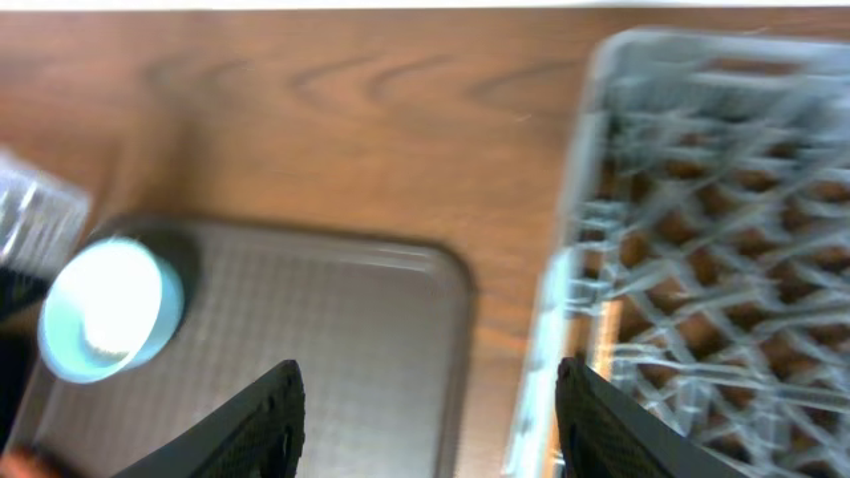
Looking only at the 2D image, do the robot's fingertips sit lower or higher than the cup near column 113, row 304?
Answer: lower
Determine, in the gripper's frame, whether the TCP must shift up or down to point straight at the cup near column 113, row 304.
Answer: down
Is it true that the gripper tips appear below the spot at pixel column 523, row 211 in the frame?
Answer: yes
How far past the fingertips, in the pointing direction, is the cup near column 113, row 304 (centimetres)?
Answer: ~28.1 cm
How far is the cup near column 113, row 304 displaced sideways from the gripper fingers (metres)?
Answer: 0.305 m to the left
